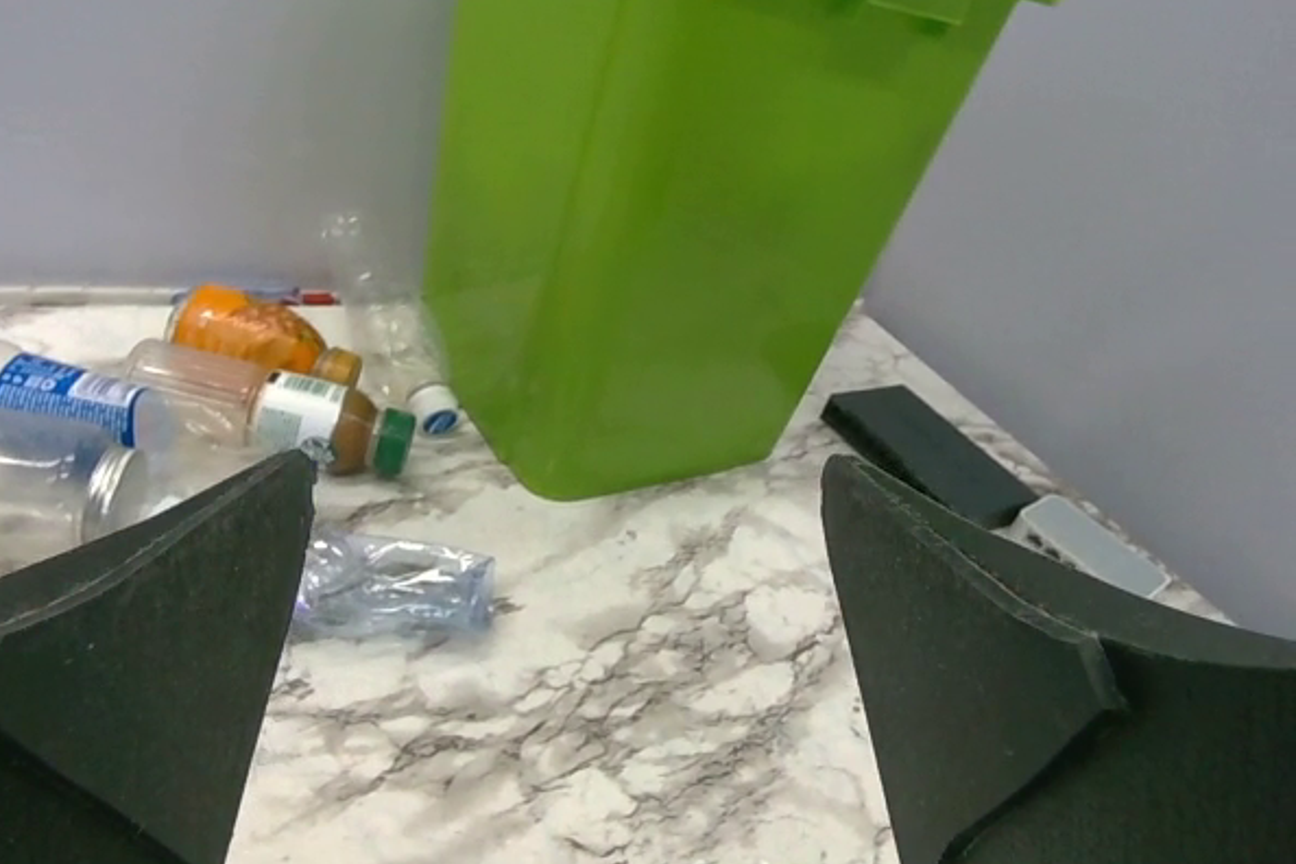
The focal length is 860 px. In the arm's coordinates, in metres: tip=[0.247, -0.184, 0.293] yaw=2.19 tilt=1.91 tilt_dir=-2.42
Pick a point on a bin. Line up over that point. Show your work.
Bin: at (716, 62)
Spot straight below the gripper: below the picture
Error right in the picture ≈ 0.054 m
Error up in the picture ≈ 0.308 m
Picture right, in the arm's axes = (cos(yaw), sin(yaw)) = (cos(2.19), sin(2.19)) = (-0.580, 0.814)
Picture up, in the arm's axes = (-sin(yaw), cos(yaw)) = (-0.814, -0.580)
Move = error right * picture right + error up * picture up = 0.054 * (-0.580, 0.814) + 0.308 * (-0.814, -0.580) = (-0.282, -0.135) m
Target = tip + move = (0.247, -0.184) + (-0.282, -0.135) = (-0.035, -0.319) m
Distance to move = sqrt((-0.282)^2 + (-0.135)^2) = 0.313 m
Lined up before the move (within 0.02 m)? 0.313 >= 0.02, so no
